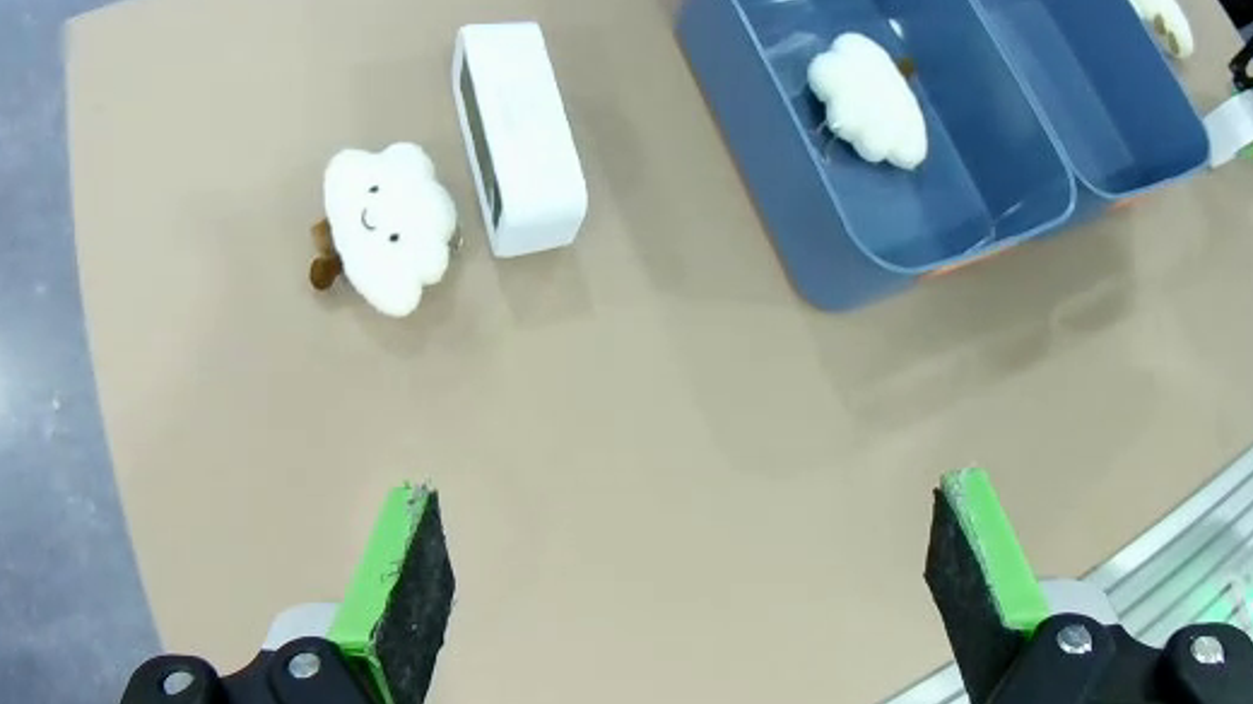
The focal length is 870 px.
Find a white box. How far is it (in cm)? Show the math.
Pixel: (516, 138)
Opposite edges: (489, 24), (547, 249)
Size in pixels = sqrt((547 - 489)^2 + (249 - 24)^2) = 232 px
True size ≈ 13.7 cm
Distance = focal length * true size / size in pixels = 870 * 13.7 / 232 = 51.4 cm
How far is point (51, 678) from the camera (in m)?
0.96
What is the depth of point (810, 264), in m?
0.54
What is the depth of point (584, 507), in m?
0.48
